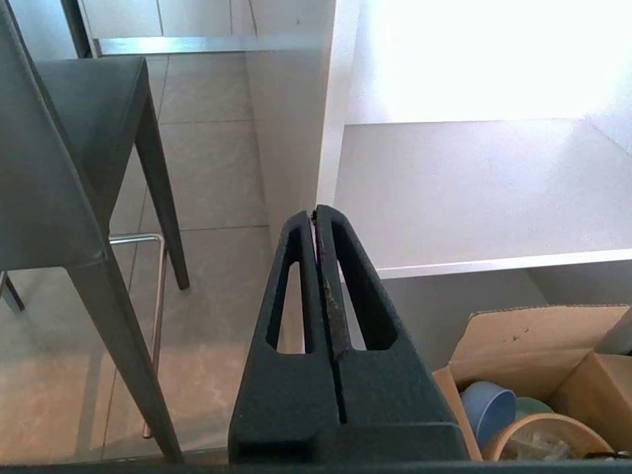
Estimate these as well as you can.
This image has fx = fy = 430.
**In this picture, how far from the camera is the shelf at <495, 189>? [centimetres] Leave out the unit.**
62.9

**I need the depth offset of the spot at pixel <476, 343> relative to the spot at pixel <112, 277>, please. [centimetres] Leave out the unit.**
22.7

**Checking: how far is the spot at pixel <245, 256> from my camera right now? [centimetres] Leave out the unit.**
112.7

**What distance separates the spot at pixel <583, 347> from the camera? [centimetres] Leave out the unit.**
71.4

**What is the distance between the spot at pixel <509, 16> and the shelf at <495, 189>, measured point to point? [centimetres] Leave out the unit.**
25.9

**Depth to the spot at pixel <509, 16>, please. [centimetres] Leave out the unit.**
65.3

